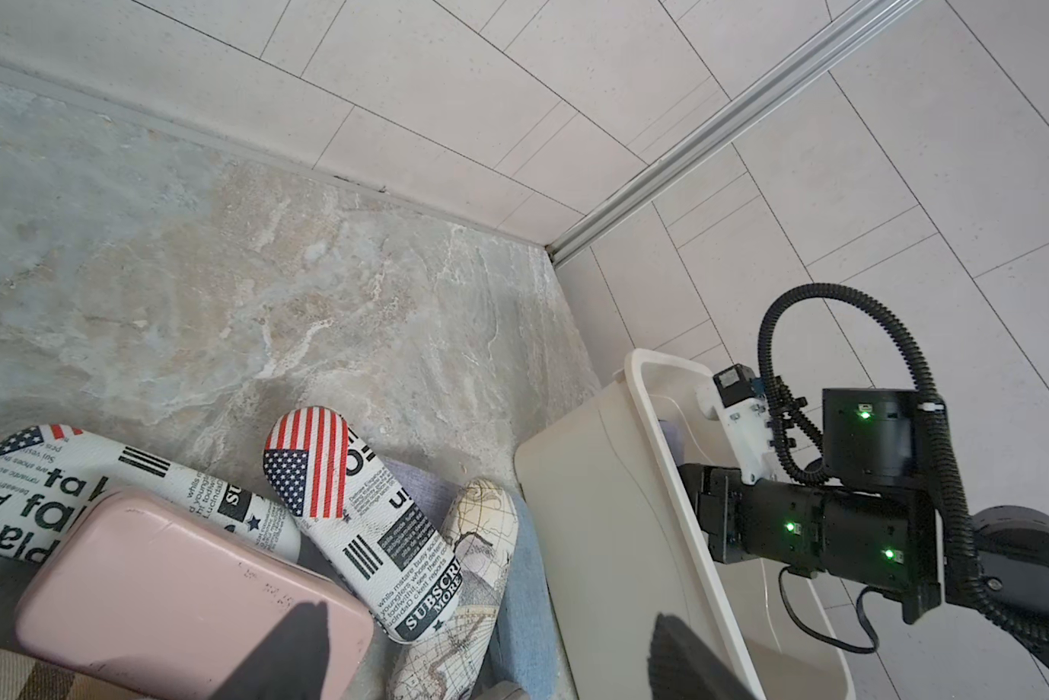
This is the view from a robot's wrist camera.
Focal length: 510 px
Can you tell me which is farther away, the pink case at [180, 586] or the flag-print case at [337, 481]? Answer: That would be the flag-print case.
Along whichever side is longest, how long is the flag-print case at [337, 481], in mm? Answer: Around 161 mm long.
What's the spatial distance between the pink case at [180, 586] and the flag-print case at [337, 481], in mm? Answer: That's roughly 98 mm.
